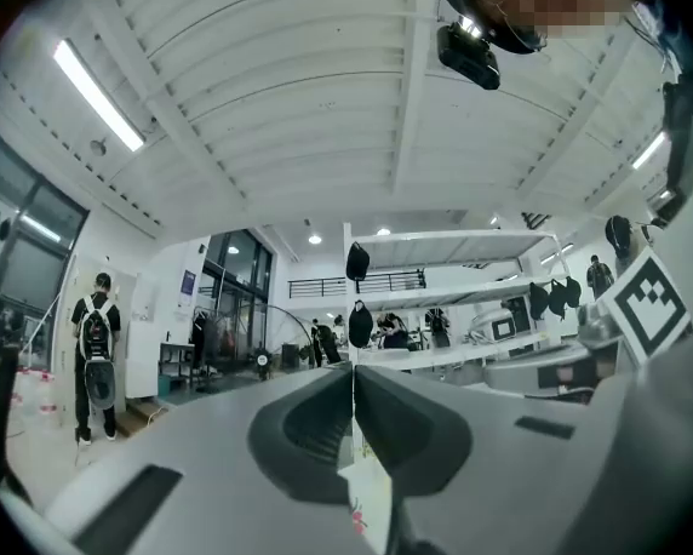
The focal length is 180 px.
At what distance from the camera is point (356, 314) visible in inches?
39.95

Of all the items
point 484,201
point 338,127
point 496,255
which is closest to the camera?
point 338,127

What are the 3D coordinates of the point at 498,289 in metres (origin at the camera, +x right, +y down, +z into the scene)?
(1.069, 0.079, 1.056)

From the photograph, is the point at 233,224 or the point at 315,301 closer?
the point at 233,224

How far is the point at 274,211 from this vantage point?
2139 millimetres

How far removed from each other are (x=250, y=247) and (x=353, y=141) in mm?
5534

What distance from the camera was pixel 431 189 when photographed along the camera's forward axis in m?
2.038

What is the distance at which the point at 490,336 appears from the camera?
41.75 inches

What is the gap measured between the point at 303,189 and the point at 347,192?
533 millimetres

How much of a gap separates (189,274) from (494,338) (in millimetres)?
4616

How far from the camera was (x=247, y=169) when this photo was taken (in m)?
1.696

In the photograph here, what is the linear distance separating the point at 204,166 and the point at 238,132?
47.0 cm

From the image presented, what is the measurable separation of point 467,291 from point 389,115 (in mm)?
1578

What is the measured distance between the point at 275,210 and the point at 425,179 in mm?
1892

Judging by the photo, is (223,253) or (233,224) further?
(223,253)

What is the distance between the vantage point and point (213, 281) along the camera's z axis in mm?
4160

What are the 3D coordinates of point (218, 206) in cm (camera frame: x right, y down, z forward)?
(-177.2, -98.4, 215.9)

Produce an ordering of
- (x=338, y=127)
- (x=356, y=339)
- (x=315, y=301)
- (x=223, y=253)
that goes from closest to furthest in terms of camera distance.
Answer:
(x=356, y=339), (x=338, y=127), (x=223, y=253), (x=315, y=301)

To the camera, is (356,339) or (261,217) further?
(261,217)

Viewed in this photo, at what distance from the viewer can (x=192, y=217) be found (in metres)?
2.220

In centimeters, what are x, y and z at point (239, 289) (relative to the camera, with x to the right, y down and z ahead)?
(-324.3, 34.2, 509.0)

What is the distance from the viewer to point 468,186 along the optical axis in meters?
2.001

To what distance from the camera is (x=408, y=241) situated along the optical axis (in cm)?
129.8
